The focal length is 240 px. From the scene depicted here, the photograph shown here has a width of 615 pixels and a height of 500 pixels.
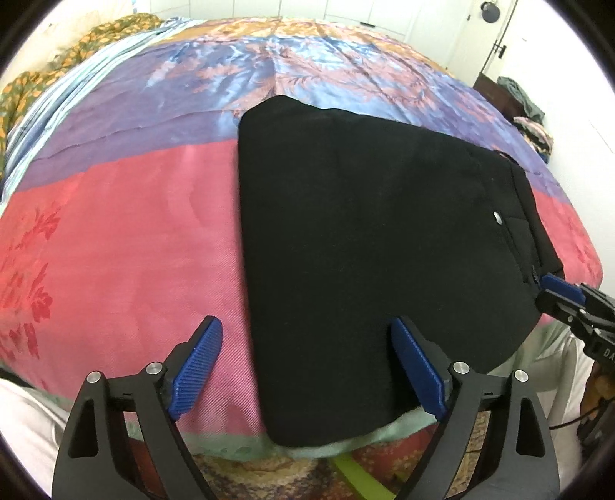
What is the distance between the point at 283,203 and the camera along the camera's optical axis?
13.5 cm

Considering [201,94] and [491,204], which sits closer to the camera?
[491,204]

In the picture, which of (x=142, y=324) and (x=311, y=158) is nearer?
(x=142, y=324)

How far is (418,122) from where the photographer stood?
11.65 inches

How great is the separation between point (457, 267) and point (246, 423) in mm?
153

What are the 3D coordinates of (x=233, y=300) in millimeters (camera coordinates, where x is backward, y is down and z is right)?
(-130, 26, -40)

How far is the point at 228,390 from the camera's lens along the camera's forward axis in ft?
0.343

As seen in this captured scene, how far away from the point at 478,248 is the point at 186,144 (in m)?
0.272

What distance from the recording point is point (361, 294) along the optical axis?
0.376ft

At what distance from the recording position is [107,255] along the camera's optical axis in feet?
0.424

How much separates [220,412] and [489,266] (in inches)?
7.50

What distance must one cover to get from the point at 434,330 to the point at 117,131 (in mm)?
388

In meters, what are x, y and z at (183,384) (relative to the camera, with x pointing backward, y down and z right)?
(-0.066, 0.045, -0.042)

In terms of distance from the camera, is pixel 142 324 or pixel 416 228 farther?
pixel 416 228

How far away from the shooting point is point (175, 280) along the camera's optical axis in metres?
0.130

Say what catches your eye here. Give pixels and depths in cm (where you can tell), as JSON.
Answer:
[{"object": "black pants", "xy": [365, 246], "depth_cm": 12.6}, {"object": "patterned rug", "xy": [268, 477]}]

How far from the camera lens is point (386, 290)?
0.117 metres

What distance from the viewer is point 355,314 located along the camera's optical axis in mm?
110
